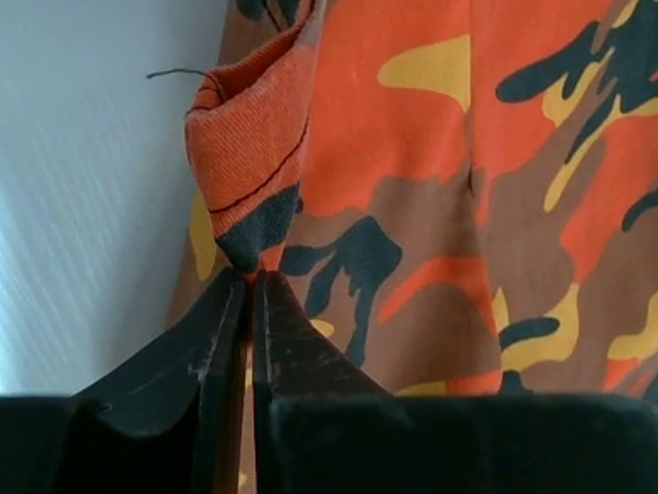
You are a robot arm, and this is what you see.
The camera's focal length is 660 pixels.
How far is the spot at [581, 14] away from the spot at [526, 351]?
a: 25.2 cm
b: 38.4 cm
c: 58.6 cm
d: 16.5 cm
d
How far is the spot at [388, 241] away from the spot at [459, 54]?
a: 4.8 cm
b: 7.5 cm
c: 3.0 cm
b
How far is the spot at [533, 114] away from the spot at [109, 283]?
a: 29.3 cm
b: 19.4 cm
b
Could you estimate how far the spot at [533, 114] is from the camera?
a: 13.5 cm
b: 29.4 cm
b
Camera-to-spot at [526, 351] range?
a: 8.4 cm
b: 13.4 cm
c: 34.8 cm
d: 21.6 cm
c
